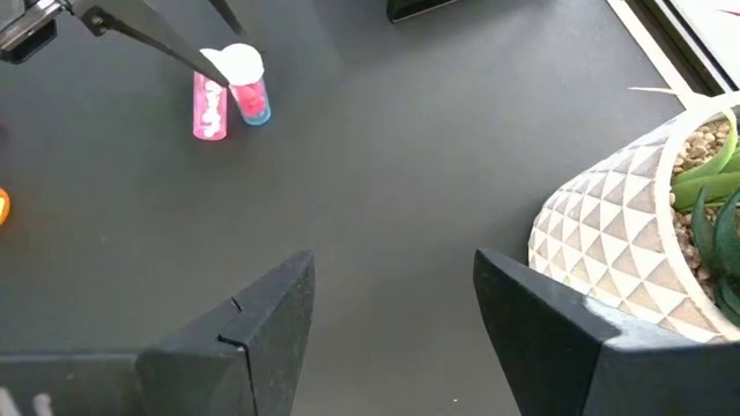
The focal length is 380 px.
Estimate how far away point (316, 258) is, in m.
0.263
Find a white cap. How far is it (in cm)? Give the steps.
Position in the image: (237, 61)
Edge pixels: (229, 45), (236, 84)
Size in the image = √((236 - 229)² + (84 - 45)²) = 40 px
Actual size ≈ 2.5 cm
Depth = focal length · actual size / size in the image = 380 · 2.5 / 40 = 23.8 cm
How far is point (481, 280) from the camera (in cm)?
10.0
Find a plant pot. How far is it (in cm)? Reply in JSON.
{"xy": [605, 249], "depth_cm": 18.4}
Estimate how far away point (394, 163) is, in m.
0.285
